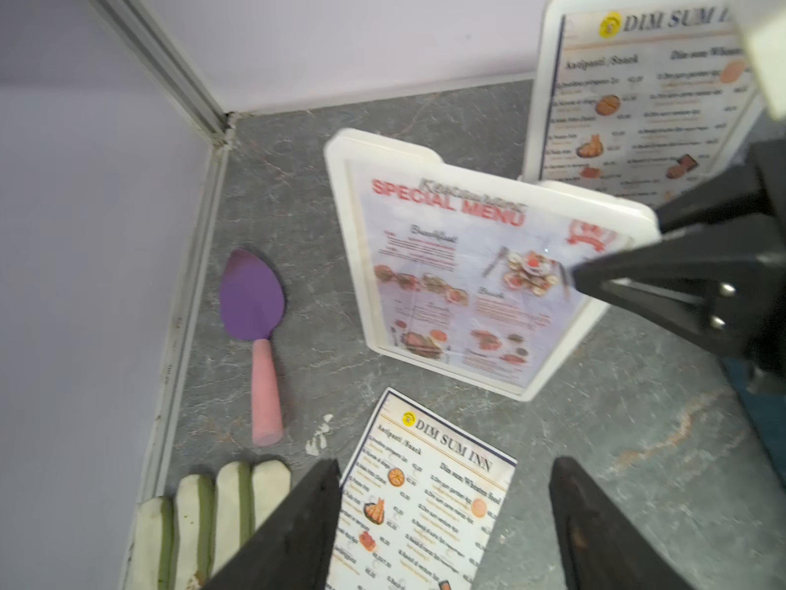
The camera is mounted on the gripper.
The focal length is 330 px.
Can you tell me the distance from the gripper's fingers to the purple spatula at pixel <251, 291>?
Roughly 0.364 metres
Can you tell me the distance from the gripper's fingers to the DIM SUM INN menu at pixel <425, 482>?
Roughly 0.241 metres
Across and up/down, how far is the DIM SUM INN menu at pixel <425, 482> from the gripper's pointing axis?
0.011 metres left; 0.199 metres down
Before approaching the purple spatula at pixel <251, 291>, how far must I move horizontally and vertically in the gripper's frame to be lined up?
0.215 metres left; 0.086 metres down
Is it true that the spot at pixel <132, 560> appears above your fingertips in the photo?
No
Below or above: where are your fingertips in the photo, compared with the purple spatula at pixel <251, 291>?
Below
